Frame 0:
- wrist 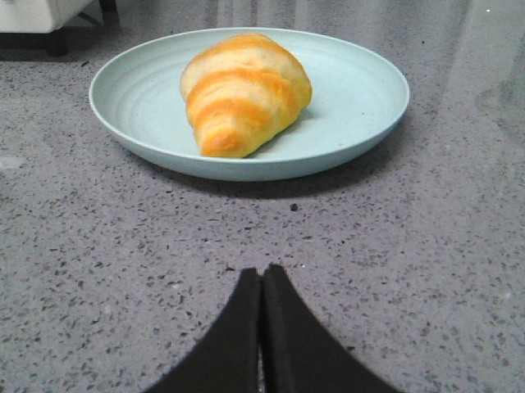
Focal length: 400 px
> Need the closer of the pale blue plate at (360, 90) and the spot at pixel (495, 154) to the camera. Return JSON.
{"result": "spot at pixel (495, 154)"}
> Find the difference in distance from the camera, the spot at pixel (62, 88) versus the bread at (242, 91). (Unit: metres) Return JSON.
{"result_m": 0.080}
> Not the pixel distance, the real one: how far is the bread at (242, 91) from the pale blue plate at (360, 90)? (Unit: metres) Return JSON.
{"result_m": 0.111}
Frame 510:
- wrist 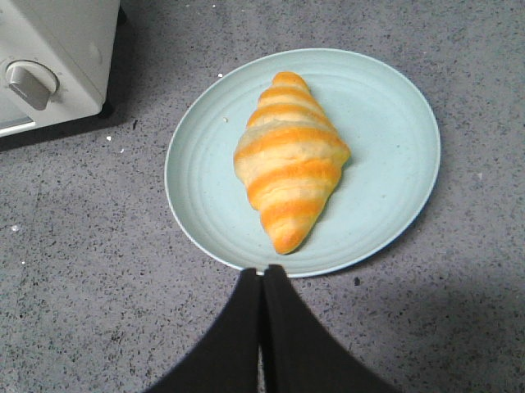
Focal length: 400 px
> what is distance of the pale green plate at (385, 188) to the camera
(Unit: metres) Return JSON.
{"result_m": 0.290}
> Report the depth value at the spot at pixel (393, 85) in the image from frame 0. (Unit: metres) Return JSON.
{"result_m": 0.271}
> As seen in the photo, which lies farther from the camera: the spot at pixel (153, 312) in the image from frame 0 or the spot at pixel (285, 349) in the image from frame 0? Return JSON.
{"result": "spot at pixel (153, 312) in the image from frame 0"}
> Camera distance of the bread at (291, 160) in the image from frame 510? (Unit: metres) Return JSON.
{"result_m": 0.270}
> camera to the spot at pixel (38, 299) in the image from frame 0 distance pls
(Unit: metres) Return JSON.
{"result_m": 0.158}
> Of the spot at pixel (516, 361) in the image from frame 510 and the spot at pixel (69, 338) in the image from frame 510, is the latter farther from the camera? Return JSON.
{"result": true}
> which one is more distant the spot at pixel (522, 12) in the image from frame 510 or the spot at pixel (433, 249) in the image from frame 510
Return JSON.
{"result": "spot at pixel (522, 12) in the image from frame 510"}
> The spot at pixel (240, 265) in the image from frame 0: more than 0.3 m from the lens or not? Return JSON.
{"result": false}
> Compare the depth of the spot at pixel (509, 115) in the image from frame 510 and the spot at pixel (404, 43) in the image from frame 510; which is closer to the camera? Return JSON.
{"result": "spot at pixel (509, 115) in the image from frame 510"}
